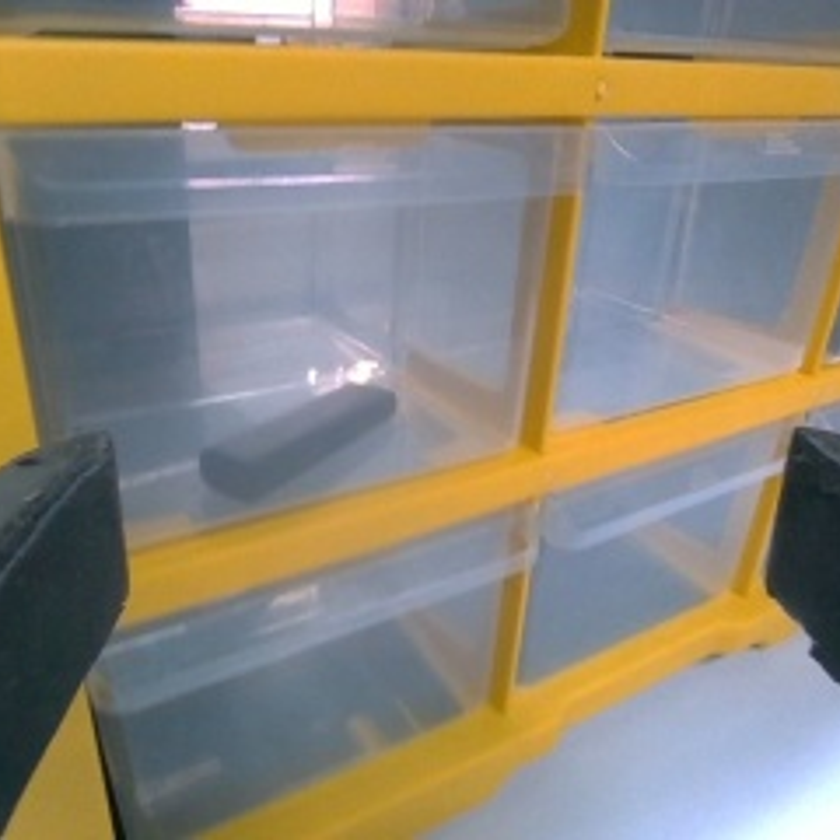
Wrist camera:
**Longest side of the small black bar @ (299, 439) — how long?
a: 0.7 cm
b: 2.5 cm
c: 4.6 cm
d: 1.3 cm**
c

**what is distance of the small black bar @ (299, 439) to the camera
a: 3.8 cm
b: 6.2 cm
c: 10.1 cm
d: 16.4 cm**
d

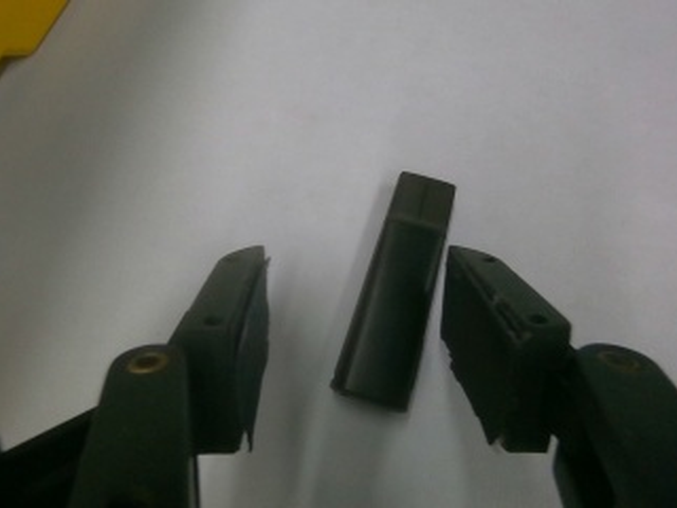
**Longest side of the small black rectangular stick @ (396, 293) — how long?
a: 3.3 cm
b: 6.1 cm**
b

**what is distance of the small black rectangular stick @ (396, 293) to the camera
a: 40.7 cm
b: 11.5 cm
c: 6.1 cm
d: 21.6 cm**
b

